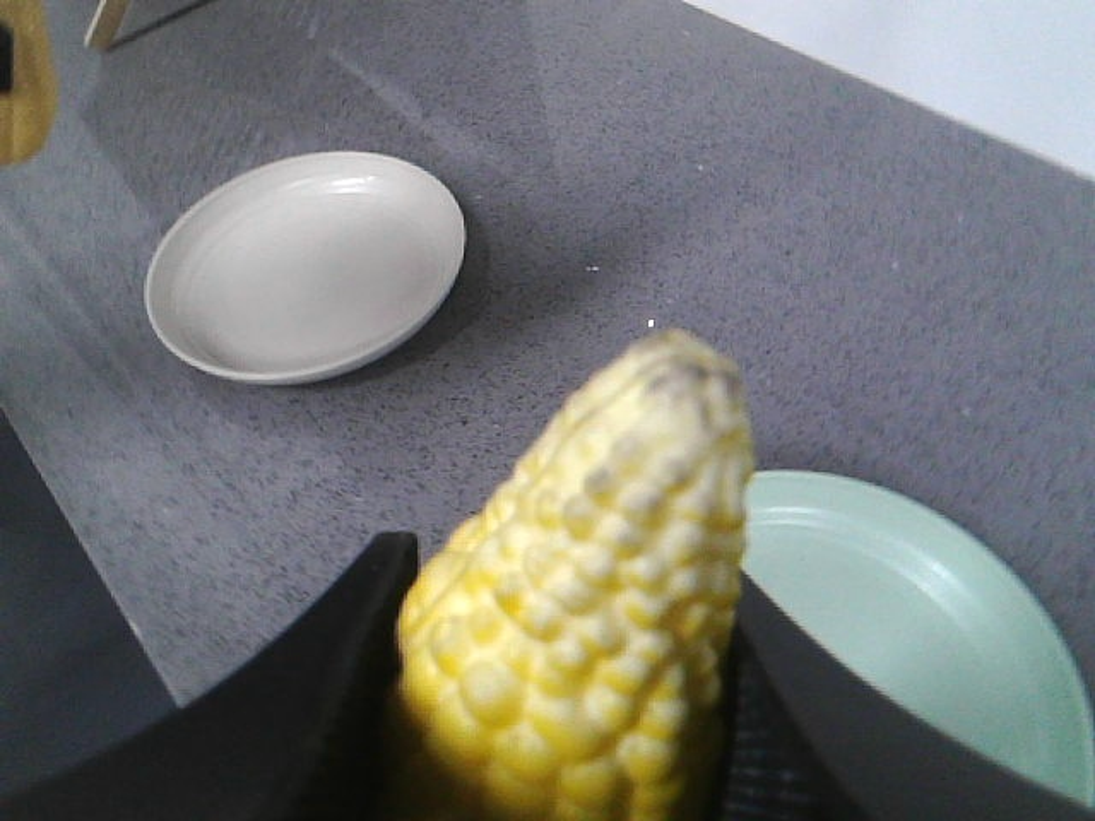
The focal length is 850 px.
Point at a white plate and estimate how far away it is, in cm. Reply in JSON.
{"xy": [317, 257], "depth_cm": 55.1}
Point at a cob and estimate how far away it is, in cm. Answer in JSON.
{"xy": [565, 628], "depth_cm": 7.5}
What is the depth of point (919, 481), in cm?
41.3
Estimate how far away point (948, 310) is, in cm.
47.7
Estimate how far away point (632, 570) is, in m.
0.07
